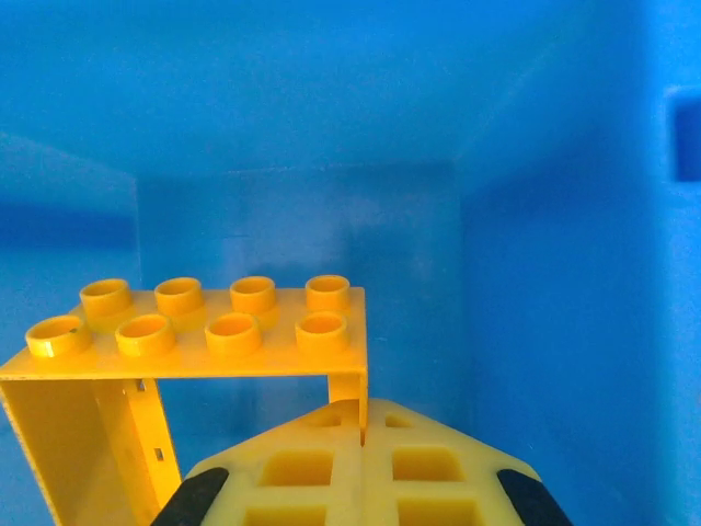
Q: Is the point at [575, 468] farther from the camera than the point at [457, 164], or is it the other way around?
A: point at [457, 164]
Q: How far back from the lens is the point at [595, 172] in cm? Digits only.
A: 7.4
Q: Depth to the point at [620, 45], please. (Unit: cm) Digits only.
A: 6.4
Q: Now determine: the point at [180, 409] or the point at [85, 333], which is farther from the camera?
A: point at [180, 409]
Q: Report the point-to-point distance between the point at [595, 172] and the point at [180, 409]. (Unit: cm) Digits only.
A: 15.5
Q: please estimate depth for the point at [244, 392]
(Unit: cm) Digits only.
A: 15.9
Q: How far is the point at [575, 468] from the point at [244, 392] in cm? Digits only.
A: 11.1
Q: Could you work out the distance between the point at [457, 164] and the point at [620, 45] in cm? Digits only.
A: 8.9
